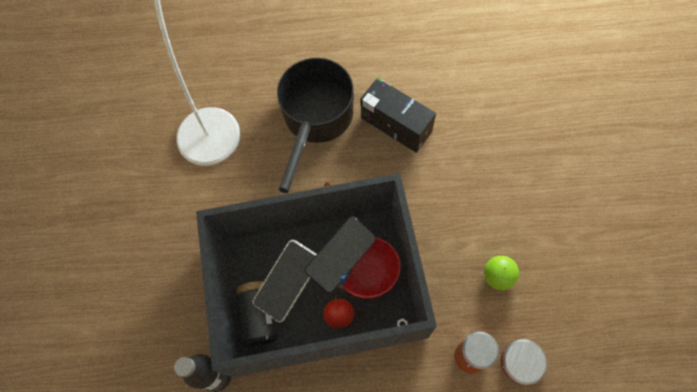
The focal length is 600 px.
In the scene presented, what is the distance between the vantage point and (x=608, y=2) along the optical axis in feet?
4.868

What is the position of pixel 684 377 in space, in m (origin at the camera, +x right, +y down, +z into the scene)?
(0.657, 0.356, 1.170)

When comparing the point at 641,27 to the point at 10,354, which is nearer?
the point at 10,354

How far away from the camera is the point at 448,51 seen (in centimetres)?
145.0

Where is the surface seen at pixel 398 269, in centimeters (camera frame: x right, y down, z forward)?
(9.8, 14.4, 117.3)

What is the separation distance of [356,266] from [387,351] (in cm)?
18.1

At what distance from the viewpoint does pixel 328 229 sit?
1.299 m

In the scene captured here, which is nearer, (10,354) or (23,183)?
(10,354)

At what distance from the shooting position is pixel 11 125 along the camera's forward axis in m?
1.419

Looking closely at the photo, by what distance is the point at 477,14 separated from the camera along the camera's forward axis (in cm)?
148.5

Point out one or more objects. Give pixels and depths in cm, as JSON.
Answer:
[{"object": "bowl", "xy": [374, 271], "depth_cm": 122.5}, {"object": "box", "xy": [397, 114], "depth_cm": 129.0}, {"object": "bottle", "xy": [201, 373], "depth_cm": 103.4}, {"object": "jar", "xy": [253, 317], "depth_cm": 116.3}]

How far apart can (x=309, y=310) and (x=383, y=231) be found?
231 millimetres

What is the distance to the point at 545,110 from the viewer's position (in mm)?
1385

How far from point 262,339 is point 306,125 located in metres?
0.455

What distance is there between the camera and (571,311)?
1222 millimetres

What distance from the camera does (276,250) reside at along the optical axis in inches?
50.63

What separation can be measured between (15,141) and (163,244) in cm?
45.9
